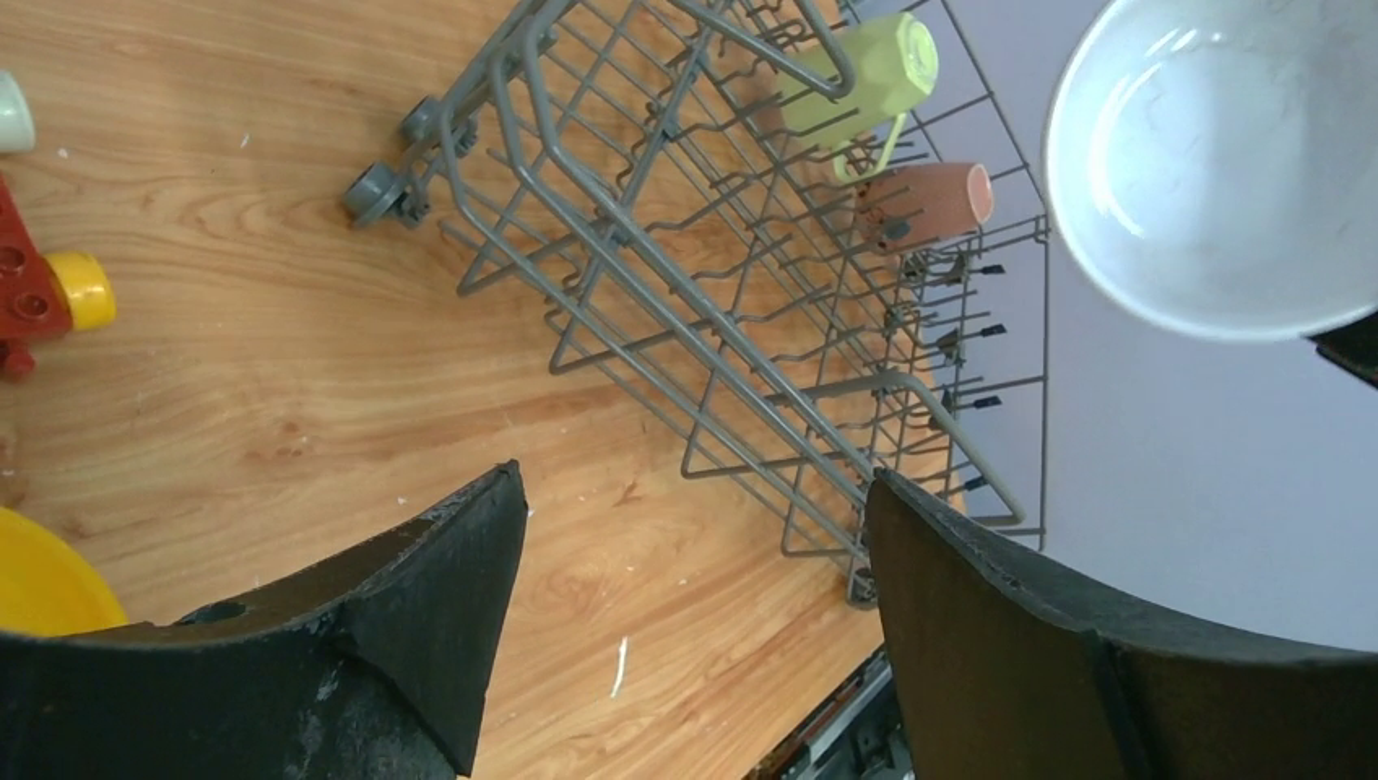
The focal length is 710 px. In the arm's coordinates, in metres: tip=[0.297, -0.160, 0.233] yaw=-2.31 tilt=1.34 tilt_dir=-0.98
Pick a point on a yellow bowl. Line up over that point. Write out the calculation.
Yellow bowl: at (59, 602)
Spot straight below the gripper: (315, 560)
Gap right in the picture ≈ -0.084 m
Gap up in the picture ≈ -0.024 m
Picture right, in the arm's axes = (cos(yaw), sin(yaw)) = (cos(-2.31), sin(-2.31)) = (-0.674, -0.739)
Picture up, in the arm's axes = (-sin(yaw), cos(yaw)) = (0.739, -0.674)
Move = gap right * picture right + gap up * picture up = -0.084 * (-0.674, -0.739) + (-0.024) * (0.739, -0.674) = (0.039, 0.078) m
Goal = tip + move = (0.297, -0.160) + (0.039, 0.078) = (0.336, -0.082) m
Length of the move = sqrt(0.039^2 + 0.078^2) = 0.087 m
Lined up before the move (within 0.02 m)? 0.087 >= 0.02, so no
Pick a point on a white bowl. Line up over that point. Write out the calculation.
White bowl: at (1213, 137)
Spot straight below the gripper: (315, 560)
Gap right in the picture ≈ 0.129 m
Gap up in the picture ≈ 0.115 m
Picture right, in the arm's axes = (cos(yaw), sin(yaw)) = (cos(-2.31), sin(-2.31)) = (-0.674, -0.739)
Picture up, in the arm's axes = (-sin(yaw), cos(yaw)) = (0.739, -0.674)
Move = gap right * picture right + gap up * picture up = 0.129 * (-0.674, -0.739) + 0.115 * (0.739, -0.674) = (-0.002, -0.173) m
Goal = tip + move = (0.297, -0.160) + (-0.002, -0.173) = (0.295, -0.333) m
Length of the move = sqrt((-0.002)^2 + (-0.173)^2) = 0.173 m
Lined up before the move (within 0.02 m)? 0.173 >= 0.02, so no
